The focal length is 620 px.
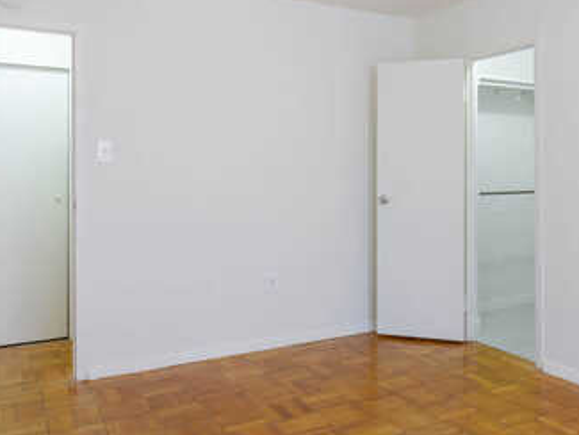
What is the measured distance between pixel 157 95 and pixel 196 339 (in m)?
1.50

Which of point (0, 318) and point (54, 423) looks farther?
point (0, 318)

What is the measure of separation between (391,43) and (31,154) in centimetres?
266

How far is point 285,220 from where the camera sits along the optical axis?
4.28 meters

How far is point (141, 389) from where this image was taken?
3.55 metres

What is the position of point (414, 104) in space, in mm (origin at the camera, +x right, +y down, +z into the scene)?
(872, -789, 4251)

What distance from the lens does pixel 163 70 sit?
391 centimetres

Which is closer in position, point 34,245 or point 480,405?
point 480,405

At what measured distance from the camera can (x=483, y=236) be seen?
4.94 m

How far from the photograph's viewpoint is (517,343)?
404 centimetres

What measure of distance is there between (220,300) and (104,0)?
1.87 metres

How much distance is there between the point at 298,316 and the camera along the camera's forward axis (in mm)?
4323

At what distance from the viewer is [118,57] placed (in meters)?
3.81

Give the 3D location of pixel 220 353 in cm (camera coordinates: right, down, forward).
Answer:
(-42, 86, 408)

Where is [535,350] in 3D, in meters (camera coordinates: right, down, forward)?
(1.57, 0.85, 3.76)

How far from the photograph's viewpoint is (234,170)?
4123 mm

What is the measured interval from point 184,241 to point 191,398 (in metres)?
1.03

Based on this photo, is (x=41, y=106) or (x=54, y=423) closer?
(x=54, y=423)

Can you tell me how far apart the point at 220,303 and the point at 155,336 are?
421mm

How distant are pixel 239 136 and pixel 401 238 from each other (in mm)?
1297

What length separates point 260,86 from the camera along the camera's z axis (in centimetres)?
418
